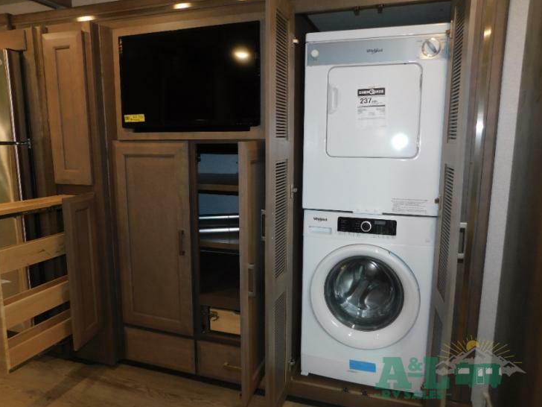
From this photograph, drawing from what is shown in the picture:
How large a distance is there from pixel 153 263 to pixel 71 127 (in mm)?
894

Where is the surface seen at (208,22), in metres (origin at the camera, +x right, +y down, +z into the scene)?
(-0.32, -0.92, 1.87)

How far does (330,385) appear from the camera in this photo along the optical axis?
196 cm

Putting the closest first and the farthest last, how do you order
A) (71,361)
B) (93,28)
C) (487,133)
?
(487,133), (93,28), (71,361)

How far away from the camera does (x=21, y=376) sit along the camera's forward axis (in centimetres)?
221

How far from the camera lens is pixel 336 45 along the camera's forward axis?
1.75m

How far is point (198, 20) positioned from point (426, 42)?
1120mm

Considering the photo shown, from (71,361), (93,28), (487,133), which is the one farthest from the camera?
(71,361)

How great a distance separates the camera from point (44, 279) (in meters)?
2.29

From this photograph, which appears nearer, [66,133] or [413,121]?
[413,121]

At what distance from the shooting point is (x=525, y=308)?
144cm

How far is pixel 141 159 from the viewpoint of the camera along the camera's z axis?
2034mm

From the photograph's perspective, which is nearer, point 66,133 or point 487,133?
point 487,133

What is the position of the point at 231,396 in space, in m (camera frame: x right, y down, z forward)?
(-0.23, 1.09, 2.07)

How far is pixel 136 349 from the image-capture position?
7.36 feet

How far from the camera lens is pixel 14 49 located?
82.6 inches

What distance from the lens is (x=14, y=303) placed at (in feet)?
5.50

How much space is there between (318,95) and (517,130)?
891 millimetres

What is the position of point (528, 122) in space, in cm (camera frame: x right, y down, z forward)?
(105, -33, 149)

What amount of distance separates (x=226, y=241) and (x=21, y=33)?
165cm

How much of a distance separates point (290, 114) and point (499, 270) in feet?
4.04

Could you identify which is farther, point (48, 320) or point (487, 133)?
point (48, 320)

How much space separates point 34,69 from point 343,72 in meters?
1.74
